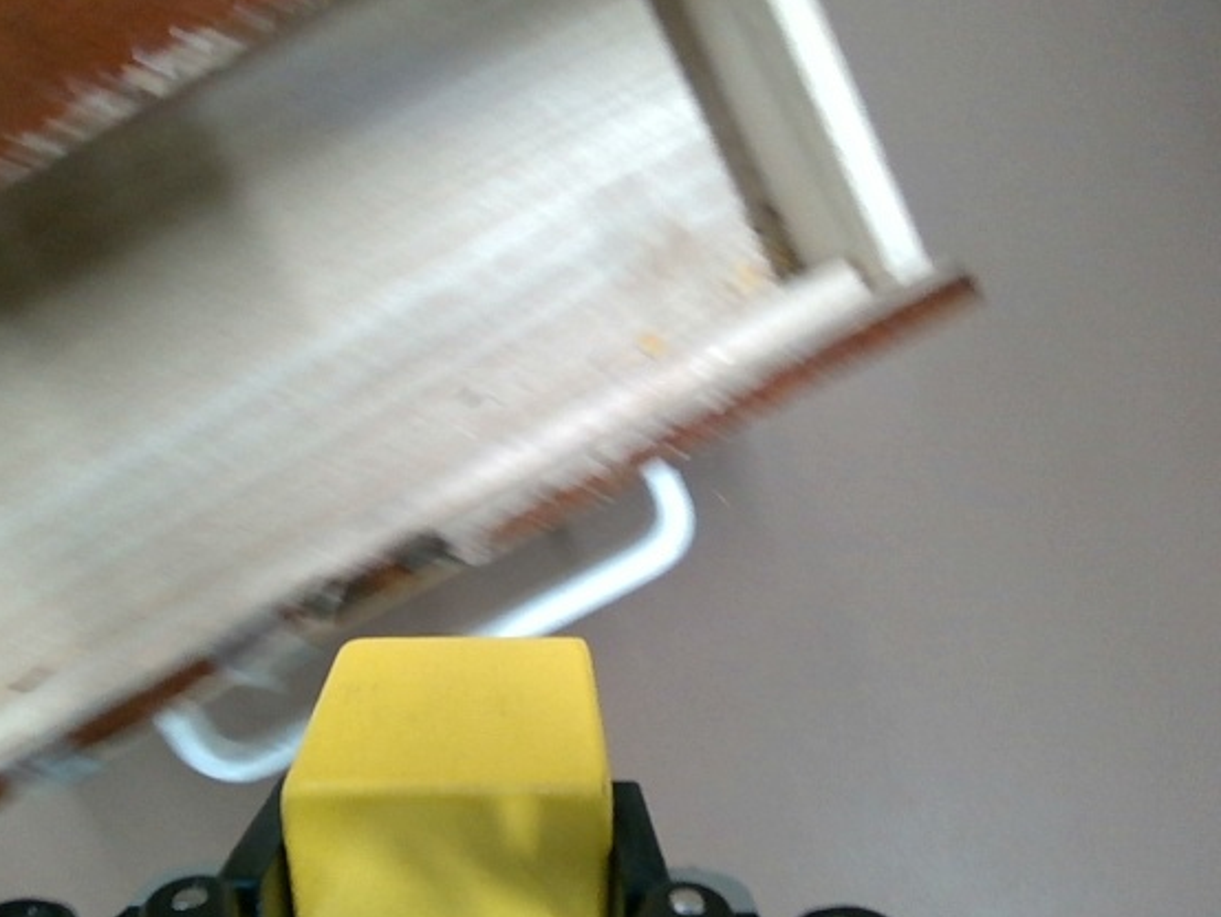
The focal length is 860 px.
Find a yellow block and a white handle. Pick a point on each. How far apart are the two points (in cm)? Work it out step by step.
Yellow block: at (450, 801), depth ≈ 12.6 cm
White handle: at (214, 754), depth ≈ 39.3 cm
Difference in the image plane ≈ 14.8 cm
Depth difference = 39.3 − 12.6 = 26.7 cm
Distance = √(difference in the image plane² + depth difference²) = √(14.8² + 26.7²) = 30.5 cm
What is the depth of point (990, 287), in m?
0.390
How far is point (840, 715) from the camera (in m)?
0.413
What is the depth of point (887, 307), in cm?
20.7
